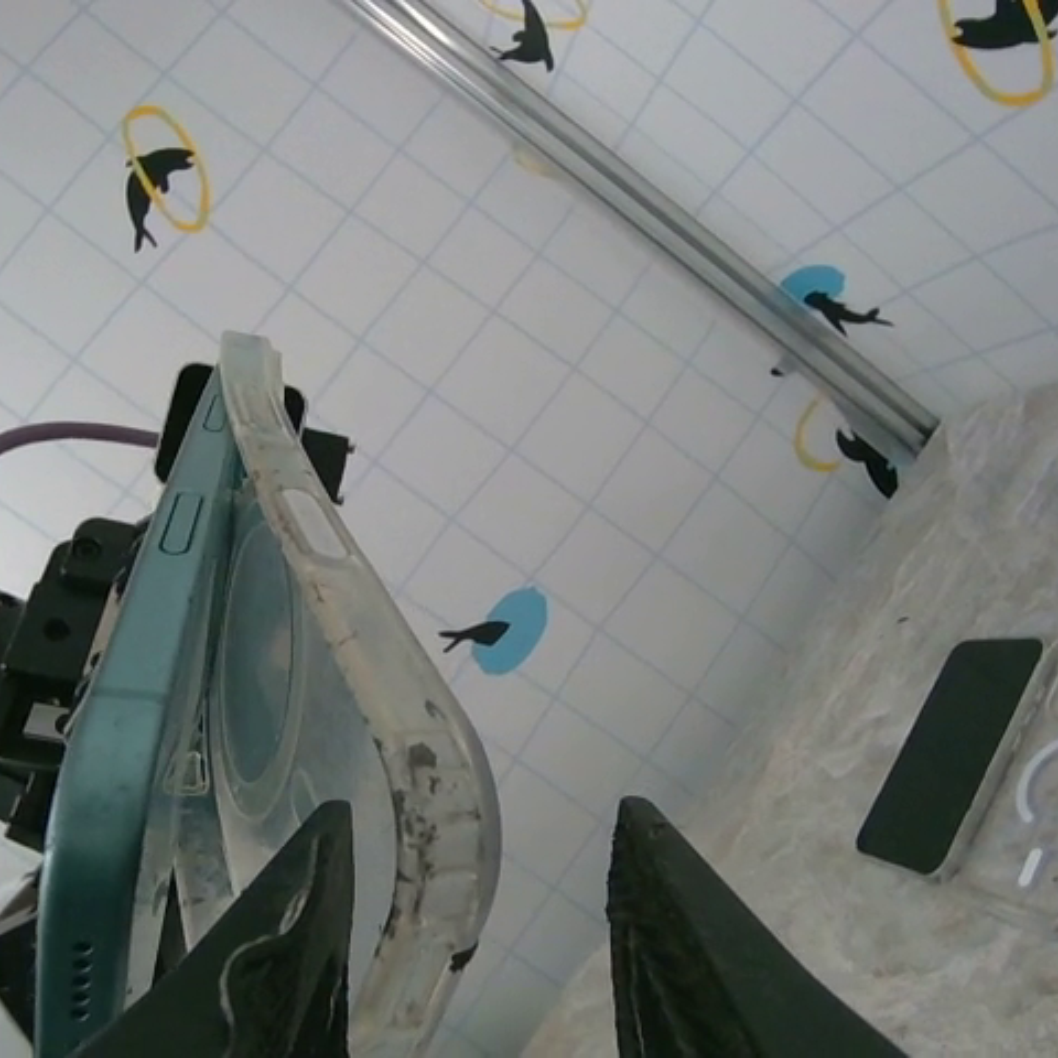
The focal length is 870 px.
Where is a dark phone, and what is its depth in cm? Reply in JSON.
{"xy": [924, 803], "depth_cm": 46.5}
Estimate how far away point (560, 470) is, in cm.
76.6
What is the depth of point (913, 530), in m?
0.674
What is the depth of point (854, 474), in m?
0.809
